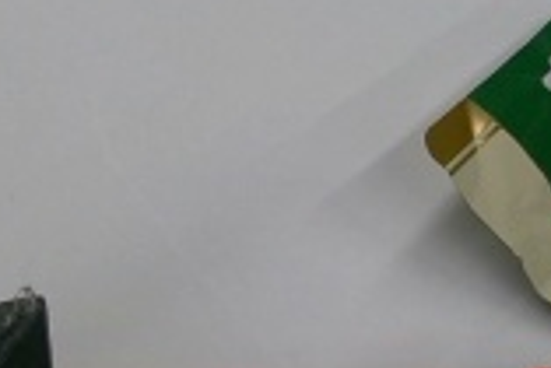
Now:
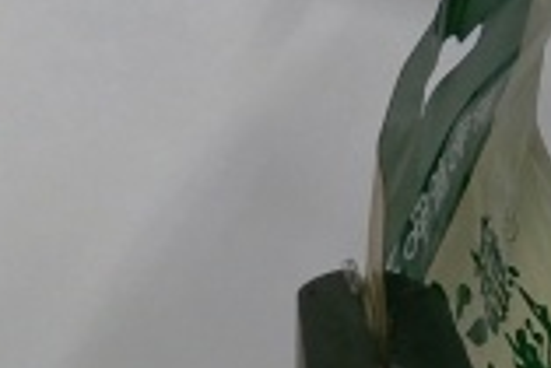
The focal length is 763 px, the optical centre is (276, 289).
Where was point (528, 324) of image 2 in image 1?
moved
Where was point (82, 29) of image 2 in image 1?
out of view
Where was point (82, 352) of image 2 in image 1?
[408, 32]
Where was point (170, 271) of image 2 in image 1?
out of view
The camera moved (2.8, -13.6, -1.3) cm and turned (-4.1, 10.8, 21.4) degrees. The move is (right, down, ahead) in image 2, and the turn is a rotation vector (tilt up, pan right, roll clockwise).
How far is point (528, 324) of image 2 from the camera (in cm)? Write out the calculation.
In image 1: it moved, so can't triangulate
Estimated depth: about 14.4 cm
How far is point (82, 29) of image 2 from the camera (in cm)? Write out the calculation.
In image 1: out of view, so can't triangulate
Estimated depth: about 37.6 cm
